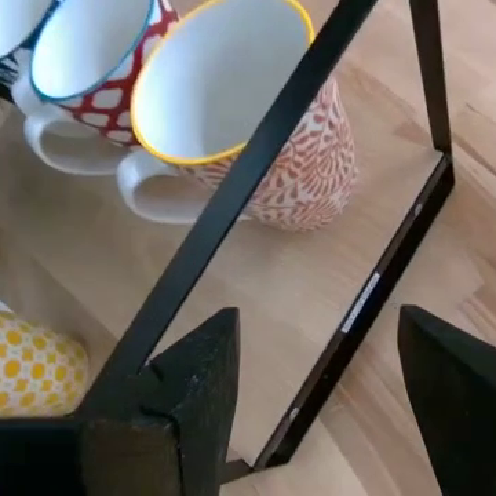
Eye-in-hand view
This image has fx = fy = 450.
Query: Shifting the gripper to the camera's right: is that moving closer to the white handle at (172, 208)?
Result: no
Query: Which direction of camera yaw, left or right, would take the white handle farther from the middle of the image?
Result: right
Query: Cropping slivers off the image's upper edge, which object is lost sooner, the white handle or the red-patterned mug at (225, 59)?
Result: the red-patterned mug
